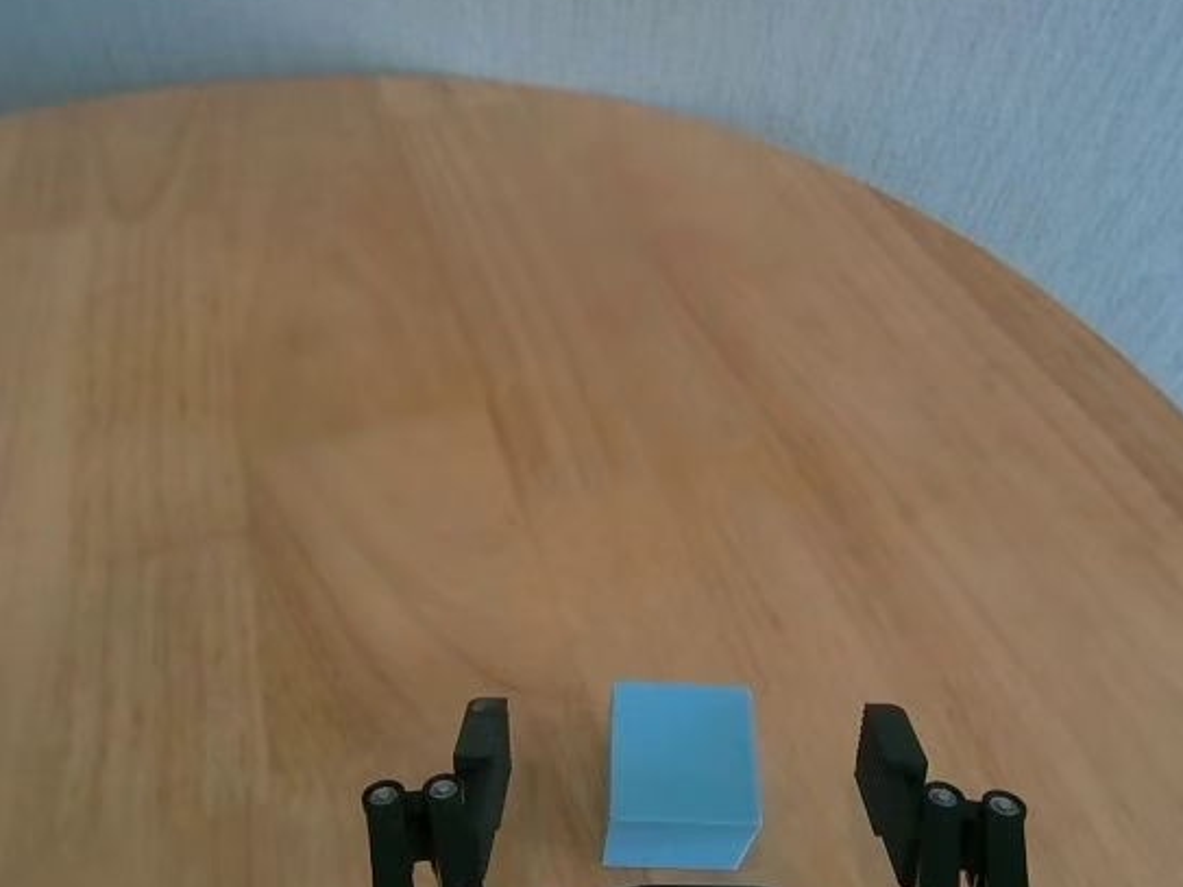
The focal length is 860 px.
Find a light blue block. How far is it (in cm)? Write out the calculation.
Position in the image: (685, 774)
Edge pixels: (681, 867), (690, 684)
Size in the image = √((690 − 681)² + (867 − 684)²) = 183 px
Actual size ≈ 4.0 cm
Depth = focal length × actual size / size in the image = 860 × 4.0 / 183 = 18.8 cm
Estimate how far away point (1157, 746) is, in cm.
21.7
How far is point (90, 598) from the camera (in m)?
0.222
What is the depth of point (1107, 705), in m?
0.224
